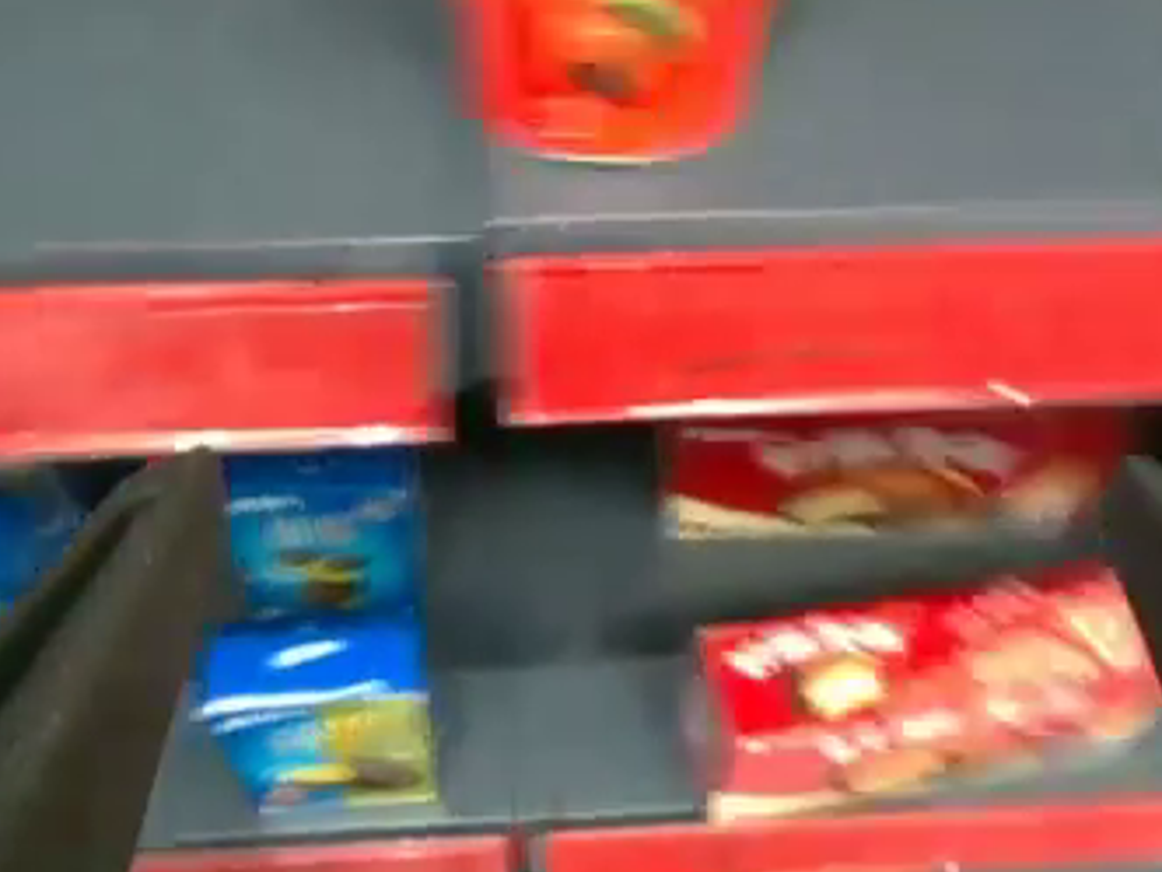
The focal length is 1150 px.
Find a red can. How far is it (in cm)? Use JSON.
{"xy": [614, 22], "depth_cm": 24.4}
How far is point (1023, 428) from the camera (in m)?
0.648
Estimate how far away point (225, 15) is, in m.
0.305
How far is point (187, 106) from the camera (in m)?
0.286
